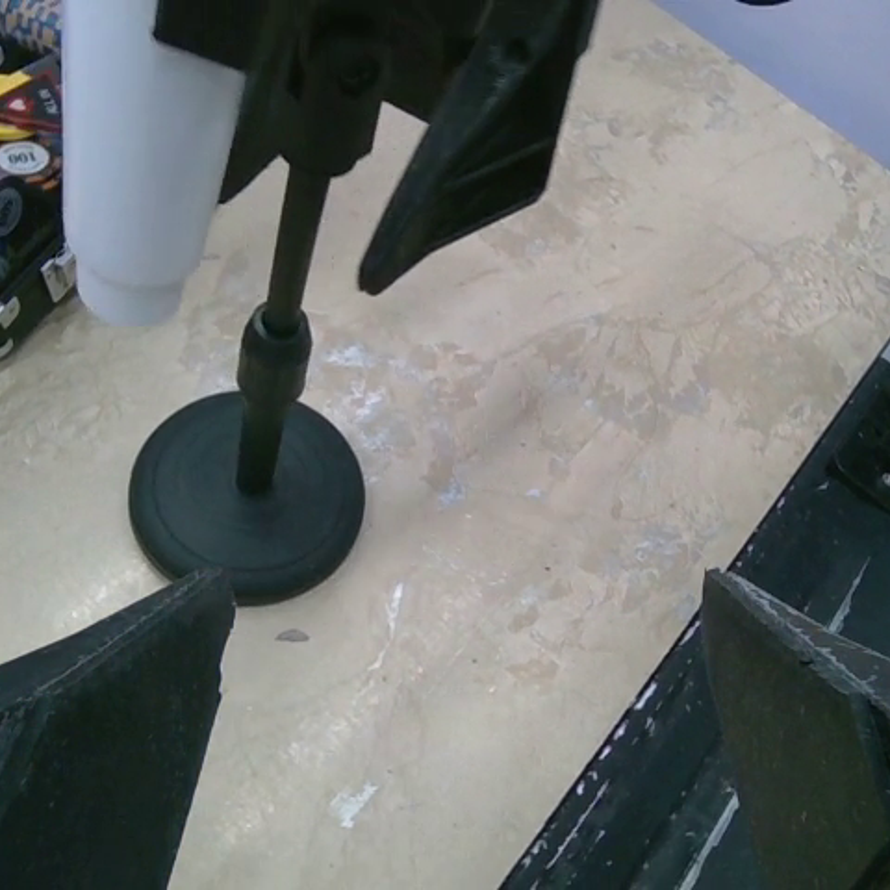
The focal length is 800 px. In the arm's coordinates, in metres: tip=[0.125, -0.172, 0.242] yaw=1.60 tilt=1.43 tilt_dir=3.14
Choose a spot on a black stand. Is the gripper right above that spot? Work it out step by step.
Black stand: pixel (249, 486)
Going straight down, the gripper lands at: (350, 801)
Offset right in the image ≈ -0.064 m
Offset up in the image ≈ 0.131 m
Image right, in the arm's axes = (cos(yaw), sin(yaw)) = (cos(1.60), sin(1.60)) = (-0.029, 1.000)
Image up, in the arm's axes = (-sin(yaw), cos(yaw)) = (-1.000, -0.029)
Move = offset right × image right + offset up × image up = -0.064 × (-0.029, 1.000) + 0.131 × (-1.000, -0.029) = (-0.129, -0.068) m
New position = tip + move = (0.125, -0.172) + (-0.129, -0.068) = (-0.004, -0.240) m
Distance to move = √((-0.129)² + (-0.068)²) = 0.146 m
Lined up (within 0.02 m)? 0.146 ≥ 0.02, so no
